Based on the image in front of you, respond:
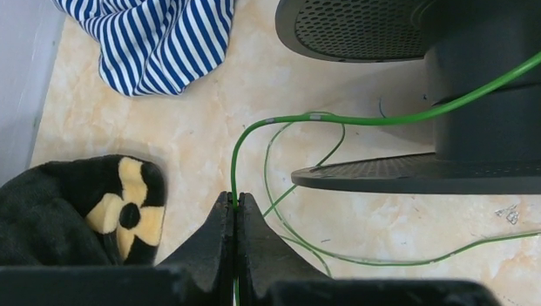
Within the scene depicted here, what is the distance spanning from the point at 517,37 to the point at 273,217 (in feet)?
0.707

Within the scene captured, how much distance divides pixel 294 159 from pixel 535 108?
18.7 cm

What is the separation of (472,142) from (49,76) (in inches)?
17.14

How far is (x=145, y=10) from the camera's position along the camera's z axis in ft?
0.941

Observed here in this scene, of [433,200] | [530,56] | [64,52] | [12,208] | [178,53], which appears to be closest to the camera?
[530,56]

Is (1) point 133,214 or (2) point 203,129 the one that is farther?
(1) point 133,214

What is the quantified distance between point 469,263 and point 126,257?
0.290 metres

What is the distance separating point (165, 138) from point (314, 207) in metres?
0.149

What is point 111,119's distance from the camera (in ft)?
1.200

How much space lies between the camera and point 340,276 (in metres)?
0.287

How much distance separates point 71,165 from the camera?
34.7 cm

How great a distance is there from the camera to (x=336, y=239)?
0.286m

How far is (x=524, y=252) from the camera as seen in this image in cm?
24.3

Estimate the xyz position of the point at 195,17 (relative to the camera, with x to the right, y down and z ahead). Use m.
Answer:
(-0.058, -0.104, 0.283)

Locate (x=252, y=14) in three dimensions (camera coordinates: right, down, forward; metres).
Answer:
(-0.015, -0.112, 0.304)

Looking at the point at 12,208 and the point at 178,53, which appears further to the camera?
the point at 12,208

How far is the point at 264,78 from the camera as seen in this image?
0.302 metres

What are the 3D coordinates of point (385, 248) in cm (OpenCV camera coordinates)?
(8.1, 6.8, 27.3)

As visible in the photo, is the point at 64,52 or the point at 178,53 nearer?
the point at 178,53

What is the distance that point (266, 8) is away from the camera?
0.299m

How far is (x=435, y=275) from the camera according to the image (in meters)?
0.262

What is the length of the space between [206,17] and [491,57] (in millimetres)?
211

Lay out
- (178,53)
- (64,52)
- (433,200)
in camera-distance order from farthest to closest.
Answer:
(64,52)
(178,53)
(433,200)
